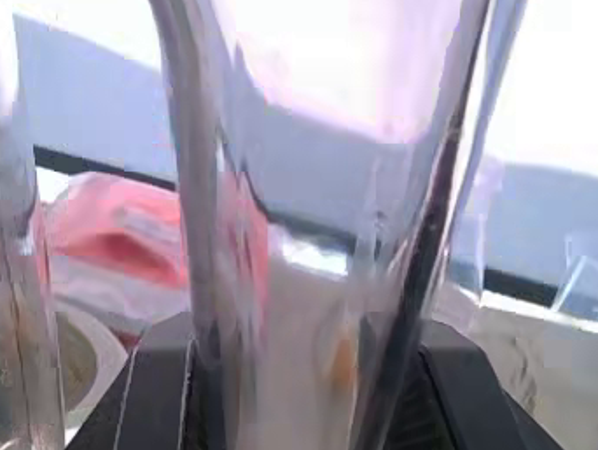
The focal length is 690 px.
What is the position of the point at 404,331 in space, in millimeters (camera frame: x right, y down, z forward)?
(10, 10, 66)

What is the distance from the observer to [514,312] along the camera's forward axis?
64.3cm

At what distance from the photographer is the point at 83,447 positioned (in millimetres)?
62

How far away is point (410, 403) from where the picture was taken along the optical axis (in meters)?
0.075

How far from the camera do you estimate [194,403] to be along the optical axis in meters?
0.072

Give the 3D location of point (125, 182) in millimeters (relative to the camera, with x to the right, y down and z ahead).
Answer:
(-154, -37, 606)

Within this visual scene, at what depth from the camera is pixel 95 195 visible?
57.7 cm

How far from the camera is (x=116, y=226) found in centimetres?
53.6

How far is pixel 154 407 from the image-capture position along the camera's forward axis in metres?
0.067

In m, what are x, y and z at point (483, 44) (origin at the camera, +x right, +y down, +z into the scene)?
(0.017, -0.017, 0.068)

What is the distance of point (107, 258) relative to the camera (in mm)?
499

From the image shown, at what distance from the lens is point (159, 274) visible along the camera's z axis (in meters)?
0.500
